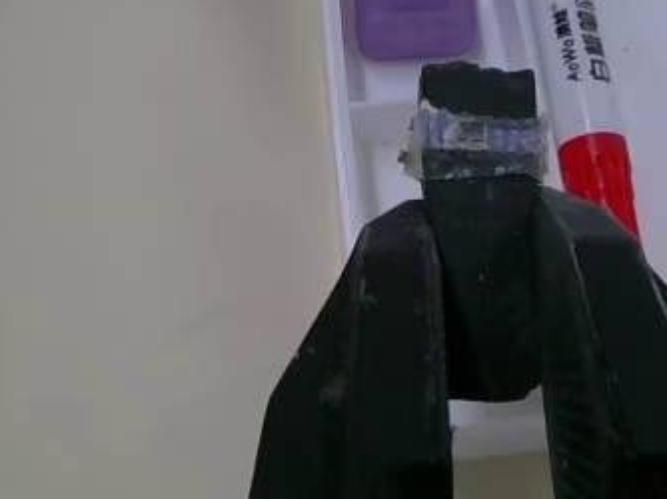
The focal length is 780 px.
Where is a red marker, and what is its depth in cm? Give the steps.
Location: (580, 100)
Endpoints: (536, 20), (593, 7)
Size in pixels = sqrt((593 - 536)**2 + (20 - 7)**2) = 58 px
Real size ~ 1.2 cm
Distance = focal length * real size / size in pixels = 780 * 1.2 / 58 = 16.1 cm
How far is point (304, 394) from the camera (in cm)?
6.8
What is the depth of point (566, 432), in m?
0.076
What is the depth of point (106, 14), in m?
0.182
